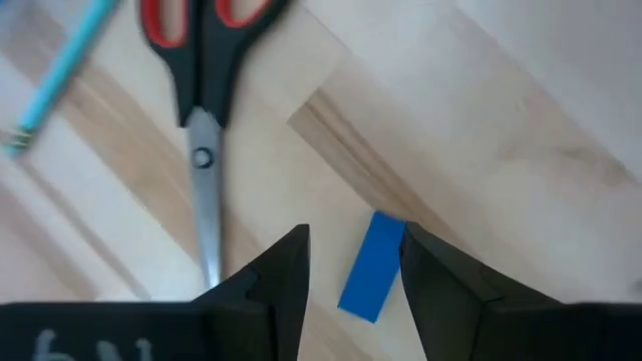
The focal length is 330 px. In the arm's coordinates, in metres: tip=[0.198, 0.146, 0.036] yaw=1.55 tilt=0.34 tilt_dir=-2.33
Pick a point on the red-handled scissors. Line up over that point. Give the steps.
Red-handled scissors: pixel (201, 60)
Going straight down, the gripper lands at: (370, 210)
Gap right in the picture ≈ -0.079 m
Gap up in the picture ≈ 0.069 m
Picture right, in the arm's axes = (cos(yaw), sin(yaw)) = (cos(1.55), sin(1.55)) = (0.021, 1.000)
Picture up, in the arm's axes = (-sin(yaw), cos(yaw)) = (-1.000, 0.021)
Move = gap right × picture right + gap up × picture up = -0.079 × (0.021, 1.000) + 0.069 × (-1.000, 0.021) = (-0.071, -0.078) m
New position = tip + move = (0.198, 0.146) + (-0.071, -0.078) = (0.127, 0.068) m
Distance to move = √((-0.071)² + (-0.078)²) = 0.105 m
Already lined up (within 0.02 m)? 0.105 ≥ 0.02, so no
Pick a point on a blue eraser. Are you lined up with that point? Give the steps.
Blue eraser: pixel (370, 266)
Going straight down, the gripper lands at: (370, 210)
Gap right in the picture ≈ 0.001 m
Gap up in the picture ≈ -0.025 m
Picture right, in the arm's axes = (cos(yaw), sin(yaw)) = (cos(1.55), sin(1.55)) = (0.021, 1.000)
Picture up, in the arm's axes = (-sin(yaw), cos(yaw)) = (-1.000, 0.021)
Move = gap right × picture right + gap up × picture up = 0.001 × (0.021, 1.000) + (-0.025) × (-1.000, 0.021) = (0.025, 0.000) m
New position = tip + move = (0.198, 0.146) + (0.025, 0.000) = (0.223, 0.146) m
Distance to move = √(0.025² + 0.000²) = 0.025 m
Lined up (within 0.02 m)? 0.025 ≥ 0.02, so no
